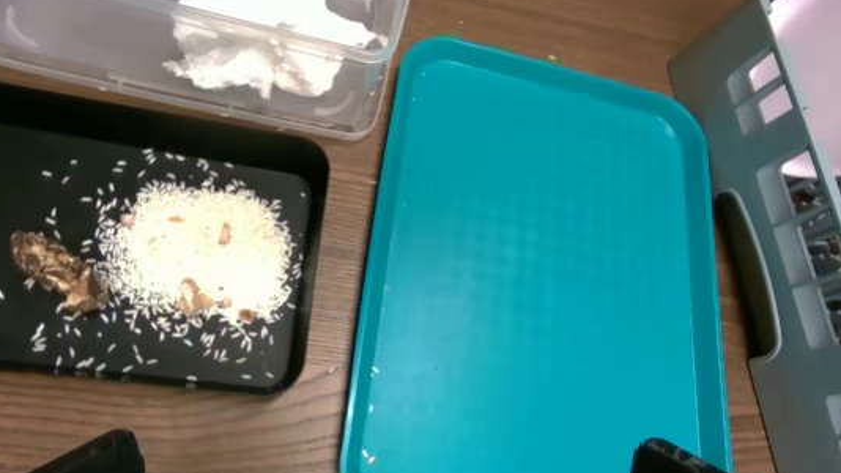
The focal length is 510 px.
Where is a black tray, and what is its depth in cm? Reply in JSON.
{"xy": [25, 128], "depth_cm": 36.5}
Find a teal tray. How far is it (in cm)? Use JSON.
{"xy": [539, 357], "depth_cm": 40.1}
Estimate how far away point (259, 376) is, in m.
0.351
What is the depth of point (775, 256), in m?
0.422
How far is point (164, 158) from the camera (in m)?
0.382
